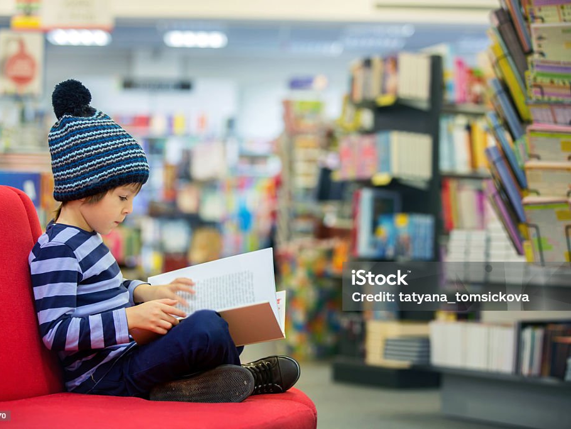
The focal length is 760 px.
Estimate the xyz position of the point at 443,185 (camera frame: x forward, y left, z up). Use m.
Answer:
(4.89, -1.02, 0.18)

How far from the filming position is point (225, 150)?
8206 millimetres

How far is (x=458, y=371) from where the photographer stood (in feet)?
11.1

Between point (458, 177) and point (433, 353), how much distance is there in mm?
1811

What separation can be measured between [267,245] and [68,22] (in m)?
2.88

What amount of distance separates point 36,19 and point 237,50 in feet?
14.1

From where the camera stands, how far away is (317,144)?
6.24 metres

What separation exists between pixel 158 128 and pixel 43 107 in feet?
6.51

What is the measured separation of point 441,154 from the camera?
16.1ft

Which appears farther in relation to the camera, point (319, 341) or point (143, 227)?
point (143, 227)

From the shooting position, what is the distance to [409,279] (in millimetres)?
2715

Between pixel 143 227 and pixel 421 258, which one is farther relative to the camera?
pixel 143 227

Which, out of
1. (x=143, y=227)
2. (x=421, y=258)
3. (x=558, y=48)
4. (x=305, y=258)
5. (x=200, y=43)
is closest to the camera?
(x=558, y=48)

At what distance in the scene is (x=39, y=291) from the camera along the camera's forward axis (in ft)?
5.21

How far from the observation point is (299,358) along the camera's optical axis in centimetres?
560

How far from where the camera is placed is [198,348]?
4.93 feet

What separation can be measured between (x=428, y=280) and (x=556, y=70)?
826 millimetres

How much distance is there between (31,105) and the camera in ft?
22.6

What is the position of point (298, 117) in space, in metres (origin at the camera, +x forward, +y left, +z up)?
(6.27, -0.10, 0.80)

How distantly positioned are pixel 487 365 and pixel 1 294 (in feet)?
7.61

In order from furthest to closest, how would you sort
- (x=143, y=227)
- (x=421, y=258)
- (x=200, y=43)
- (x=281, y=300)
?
(x=200, y=43), (x=143, y=227), (x=421, y=258), (x=281, y=300)

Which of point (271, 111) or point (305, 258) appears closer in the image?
point (305, 258)

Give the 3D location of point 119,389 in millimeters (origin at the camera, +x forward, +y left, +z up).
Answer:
(1619, 355, -374)
